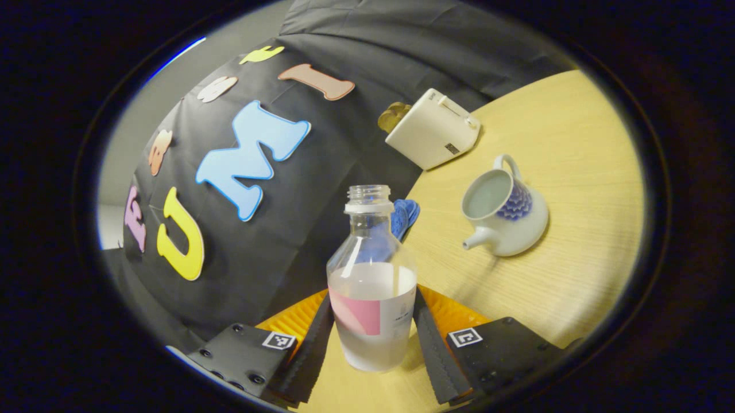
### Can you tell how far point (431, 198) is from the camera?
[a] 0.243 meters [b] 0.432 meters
b

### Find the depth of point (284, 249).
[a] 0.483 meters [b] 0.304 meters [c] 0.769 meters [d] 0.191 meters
a

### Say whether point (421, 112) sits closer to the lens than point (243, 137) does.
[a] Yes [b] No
a

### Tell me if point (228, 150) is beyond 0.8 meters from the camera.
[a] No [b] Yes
a

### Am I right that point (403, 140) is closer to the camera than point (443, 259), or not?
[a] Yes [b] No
b

